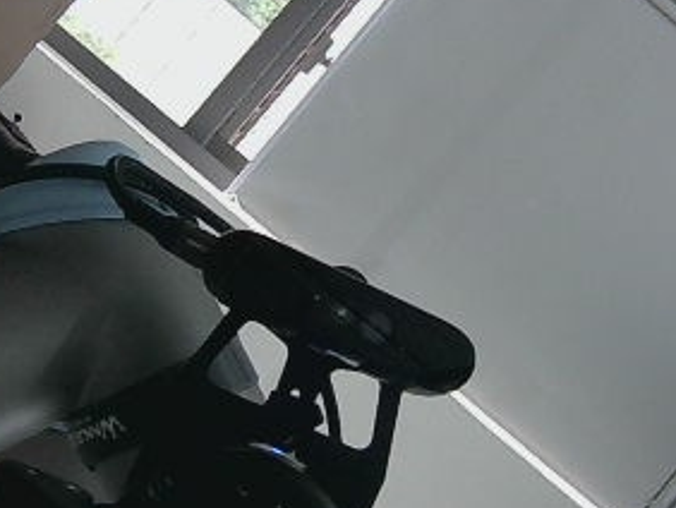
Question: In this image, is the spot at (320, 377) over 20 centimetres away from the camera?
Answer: yes

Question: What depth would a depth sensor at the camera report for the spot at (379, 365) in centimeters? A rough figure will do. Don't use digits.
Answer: thirty-four centimetres

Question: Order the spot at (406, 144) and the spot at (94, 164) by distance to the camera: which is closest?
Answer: the spot at (94, 164)

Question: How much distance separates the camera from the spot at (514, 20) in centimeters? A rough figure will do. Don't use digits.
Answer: one hundred sixty-four centimetres

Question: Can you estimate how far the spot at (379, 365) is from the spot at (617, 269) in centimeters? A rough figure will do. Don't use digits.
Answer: one hundred twenty-eight centimetres

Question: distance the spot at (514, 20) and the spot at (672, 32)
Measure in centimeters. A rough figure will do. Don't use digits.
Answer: twenty-five centimetres

